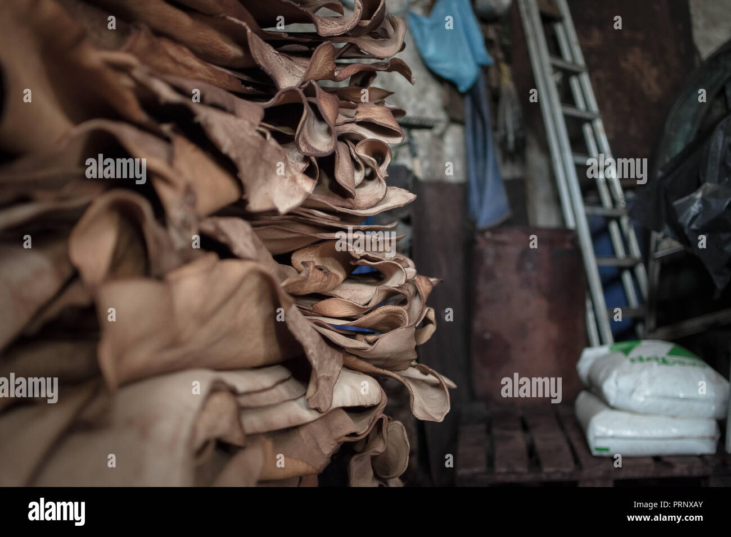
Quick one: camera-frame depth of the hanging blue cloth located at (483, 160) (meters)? ~3.12 meters
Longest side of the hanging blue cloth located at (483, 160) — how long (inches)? ~27 inches
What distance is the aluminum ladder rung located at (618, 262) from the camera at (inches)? ~120 inches
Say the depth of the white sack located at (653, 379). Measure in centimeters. ~225 centimeters
